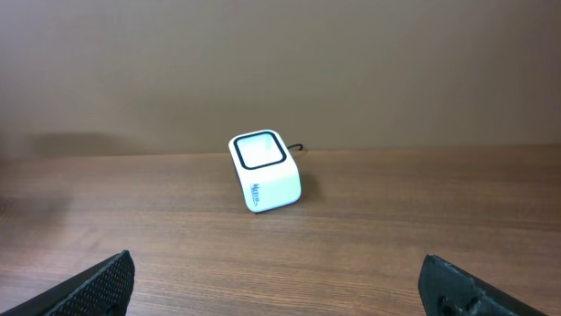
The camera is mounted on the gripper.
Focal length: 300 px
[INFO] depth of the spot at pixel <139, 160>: 70.0cm
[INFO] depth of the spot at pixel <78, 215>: 50.5cm
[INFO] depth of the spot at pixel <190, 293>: 32.4cm
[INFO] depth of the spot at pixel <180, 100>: 64.6cm
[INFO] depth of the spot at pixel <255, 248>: 37.9cm
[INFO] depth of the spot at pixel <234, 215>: 45.0cm
